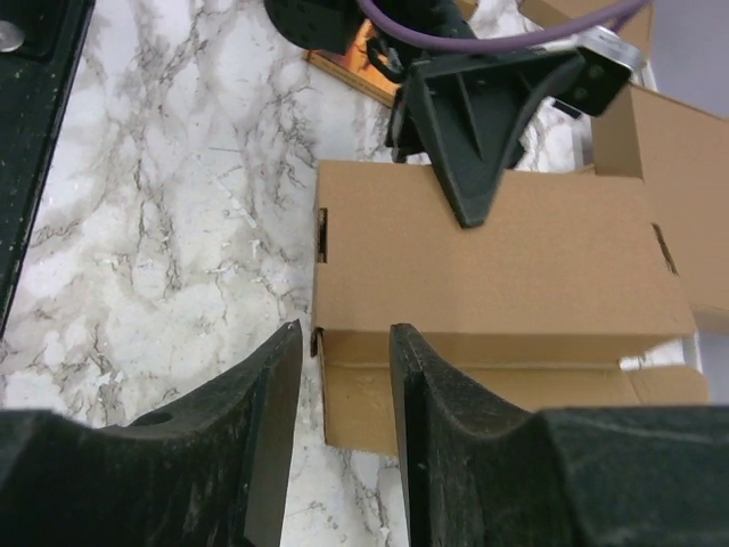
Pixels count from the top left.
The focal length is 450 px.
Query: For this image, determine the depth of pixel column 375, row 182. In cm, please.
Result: I'd estimate 22.5 centimeters.
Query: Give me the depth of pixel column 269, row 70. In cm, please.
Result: Maybe 46.8 centimeters.
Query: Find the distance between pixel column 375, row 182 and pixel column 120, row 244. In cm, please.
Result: Estimated: 26.2 centimeters.
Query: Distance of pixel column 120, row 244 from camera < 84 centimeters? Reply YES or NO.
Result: YES
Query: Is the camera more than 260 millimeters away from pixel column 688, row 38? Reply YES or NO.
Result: YES
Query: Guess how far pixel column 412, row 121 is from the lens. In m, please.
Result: It's roughly 0.257 meters from the lens.
